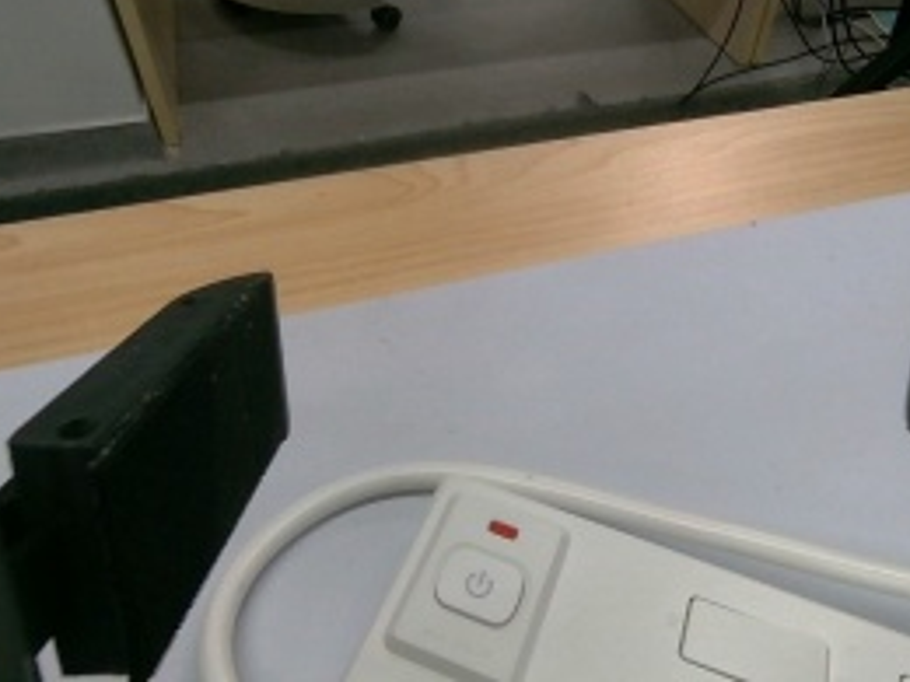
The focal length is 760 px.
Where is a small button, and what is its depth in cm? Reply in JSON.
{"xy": [477, 585], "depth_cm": 16.2}
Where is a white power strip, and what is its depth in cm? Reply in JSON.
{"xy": [537, 599], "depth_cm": 16.2}
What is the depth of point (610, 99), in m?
1.55
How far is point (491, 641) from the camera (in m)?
0.15
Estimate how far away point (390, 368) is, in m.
0.24
